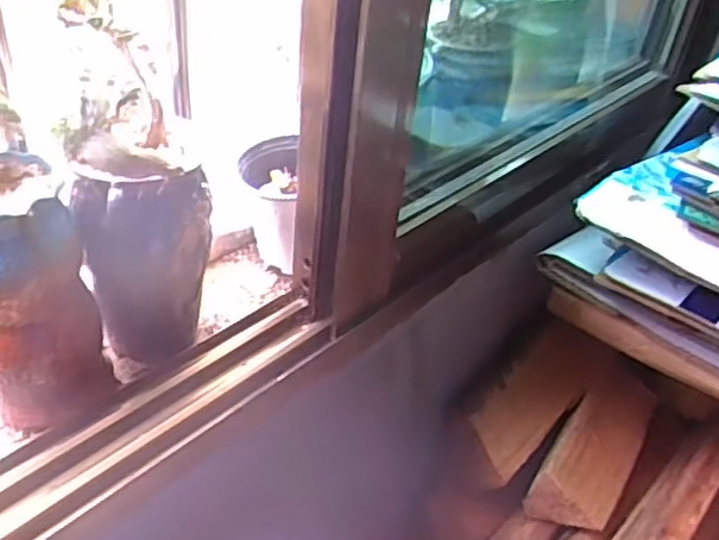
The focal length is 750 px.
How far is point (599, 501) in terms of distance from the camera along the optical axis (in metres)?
0.68

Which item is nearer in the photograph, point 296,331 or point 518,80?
point 296,331

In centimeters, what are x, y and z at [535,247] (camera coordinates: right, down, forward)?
(15.9, -2.0, 67.7)

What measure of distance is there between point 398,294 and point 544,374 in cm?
26.2

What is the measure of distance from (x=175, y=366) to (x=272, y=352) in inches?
2.53

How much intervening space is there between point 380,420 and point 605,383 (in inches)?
11.00

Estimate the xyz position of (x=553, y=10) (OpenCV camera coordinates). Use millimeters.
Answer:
(196, -263, 764)

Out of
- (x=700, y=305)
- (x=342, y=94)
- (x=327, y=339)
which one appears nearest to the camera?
(x=342, y=94)

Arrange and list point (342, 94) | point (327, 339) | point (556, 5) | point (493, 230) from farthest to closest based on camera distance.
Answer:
point (556, 5) → point (493, 230) → point (327, 339) → point (342, 94)

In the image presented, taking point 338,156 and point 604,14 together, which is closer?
point 338,156

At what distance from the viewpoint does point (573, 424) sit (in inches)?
28.73

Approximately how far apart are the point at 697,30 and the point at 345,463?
58.0cm

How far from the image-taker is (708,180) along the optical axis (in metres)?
0.58

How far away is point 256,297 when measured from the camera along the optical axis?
567 millimetres

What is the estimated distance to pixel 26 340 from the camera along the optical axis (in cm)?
40.5

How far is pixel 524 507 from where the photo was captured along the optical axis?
696 millimetres

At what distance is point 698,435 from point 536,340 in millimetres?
278

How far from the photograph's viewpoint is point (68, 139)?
1.143 ft

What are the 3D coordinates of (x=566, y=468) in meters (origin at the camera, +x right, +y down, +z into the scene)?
(0.187, 0.179, 0.676)

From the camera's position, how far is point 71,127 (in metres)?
0.35

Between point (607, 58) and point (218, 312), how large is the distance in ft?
1.76

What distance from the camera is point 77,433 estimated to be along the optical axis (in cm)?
44.2

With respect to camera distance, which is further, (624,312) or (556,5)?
(556,5)
